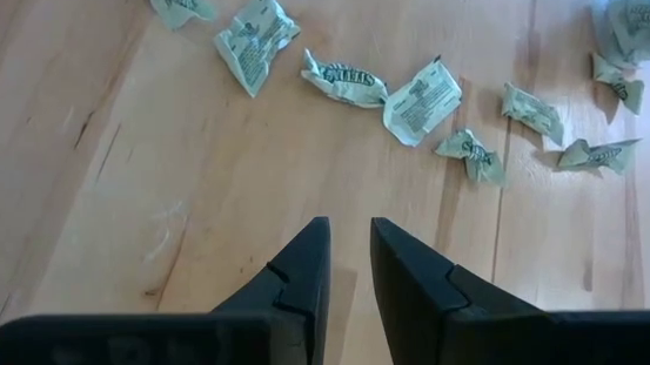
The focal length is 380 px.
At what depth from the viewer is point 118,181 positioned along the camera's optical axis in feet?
0.541

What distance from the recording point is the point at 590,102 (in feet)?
0.957

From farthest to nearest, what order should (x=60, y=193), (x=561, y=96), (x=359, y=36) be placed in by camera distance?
(x=561, y=96) > (x=359, y=36) > (x=60, y=193)

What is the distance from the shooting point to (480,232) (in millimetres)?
232

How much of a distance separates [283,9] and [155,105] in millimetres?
87

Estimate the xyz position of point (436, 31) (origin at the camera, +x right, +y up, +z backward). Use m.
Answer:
(0.072, 0.098, -0.245)

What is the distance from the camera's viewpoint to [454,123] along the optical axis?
0.782 ft

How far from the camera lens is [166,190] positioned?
6.75 inches

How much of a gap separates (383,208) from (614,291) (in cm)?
18.9

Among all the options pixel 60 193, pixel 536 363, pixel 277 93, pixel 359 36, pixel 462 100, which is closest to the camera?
pixel 536 363

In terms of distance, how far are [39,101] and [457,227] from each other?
0.717ft

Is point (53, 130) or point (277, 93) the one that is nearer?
point (53, 130)

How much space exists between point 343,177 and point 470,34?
0.464ft

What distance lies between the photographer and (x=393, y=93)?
0.225 metres

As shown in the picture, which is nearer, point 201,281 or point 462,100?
point 201,281

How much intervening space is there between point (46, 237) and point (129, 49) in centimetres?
8.9

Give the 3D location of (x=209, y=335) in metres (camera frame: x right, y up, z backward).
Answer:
(-0.010, -0.013, -0.034)

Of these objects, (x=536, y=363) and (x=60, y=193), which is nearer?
(x=536, y=363)

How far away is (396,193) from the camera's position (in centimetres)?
21.6

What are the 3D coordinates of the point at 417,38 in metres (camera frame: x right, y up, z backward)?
(0.058, 0.091, -0.239)

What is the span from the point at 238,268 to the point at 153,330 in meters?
0.149

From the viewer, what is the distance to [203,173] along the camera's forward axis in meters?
0.179

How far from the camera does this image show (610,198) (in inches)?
11.11
